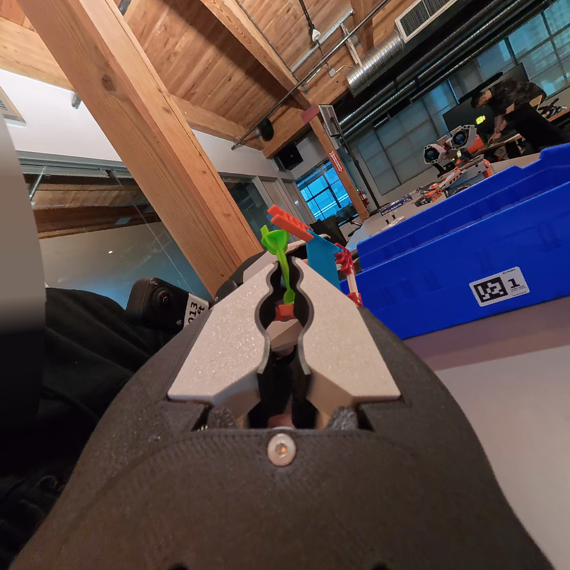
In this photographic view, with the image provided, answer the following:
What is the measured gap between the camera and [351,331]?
0.275ft

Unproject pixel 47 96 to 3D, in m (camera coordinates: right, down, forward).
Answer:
(-1.864, -1.483, 1.880)

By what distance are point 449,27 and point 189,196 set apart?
19.113 feet

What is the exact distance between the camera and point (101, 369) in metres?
0.285

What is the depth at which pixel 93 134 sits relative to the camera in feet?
6.769

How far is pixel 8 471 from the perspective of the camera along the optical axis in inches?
7.41

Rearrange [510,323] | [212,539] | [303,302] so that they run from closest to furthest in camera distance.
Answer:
[212,539]
[303,302]
[510,323]

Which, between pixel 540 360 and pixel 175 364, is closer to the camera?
pixel 175 364

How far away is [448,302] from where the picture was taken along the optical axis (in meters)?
0.256

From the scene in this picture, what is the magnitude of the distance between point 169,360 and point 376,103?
6405 millimetres

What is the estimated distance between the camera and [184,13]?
2.306 meters

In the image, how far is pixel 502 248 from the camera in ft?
0.714

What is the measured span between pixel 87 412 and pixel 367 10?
4.917 metres

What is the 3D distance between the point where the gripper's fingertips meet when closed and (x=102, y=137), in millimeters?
2837

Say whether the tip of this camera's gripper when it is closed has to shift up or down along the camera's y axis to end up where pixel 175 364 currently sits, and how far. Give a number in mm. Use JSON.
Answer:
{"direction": "down", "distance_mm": 39}

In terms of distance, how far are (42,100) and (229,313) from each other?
9.515 feet

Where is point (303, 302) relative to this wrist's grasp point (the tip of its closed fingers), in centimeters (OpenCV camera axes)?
(0.7, 2.2, -5.1)

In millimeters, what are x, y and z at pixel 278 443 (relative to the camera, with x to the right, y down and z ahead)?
(-1, 34, 52)

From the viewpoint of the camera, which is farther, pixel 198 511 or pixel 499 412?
pixel 499 412

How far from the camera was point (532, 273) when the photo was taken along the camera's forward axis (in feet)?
0.720

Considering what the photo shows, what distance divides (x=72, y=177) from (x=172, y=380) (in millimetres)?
3268

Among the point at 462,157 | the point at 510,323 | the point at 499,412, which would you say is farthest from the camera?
the point at 462,157

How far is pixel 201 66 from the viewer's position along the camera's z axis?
115.33 inches

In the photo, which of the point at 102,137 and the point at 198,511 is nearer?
the point at 198,511

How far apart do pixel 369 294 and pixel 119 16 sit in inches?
41.75

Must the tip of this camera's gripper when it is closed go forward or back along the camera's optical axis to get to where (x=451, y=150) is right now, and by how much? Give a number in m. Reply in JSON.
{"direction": "forward", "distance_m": 0.431}

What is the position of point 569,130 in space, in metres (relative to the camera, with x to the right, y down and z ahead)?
(2.294, -1.245, 1.930)
